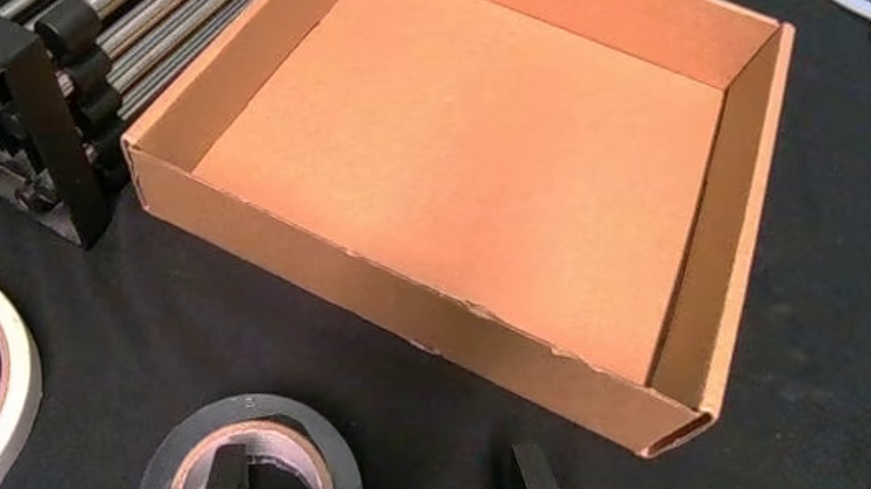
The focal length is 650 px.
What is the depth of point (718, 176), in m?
0.26
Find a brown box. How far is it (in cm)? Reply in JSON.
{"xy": [493, 137], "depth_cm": 28.0}
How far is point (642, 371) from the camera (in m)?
0.23
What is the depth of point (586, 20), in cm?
31.3
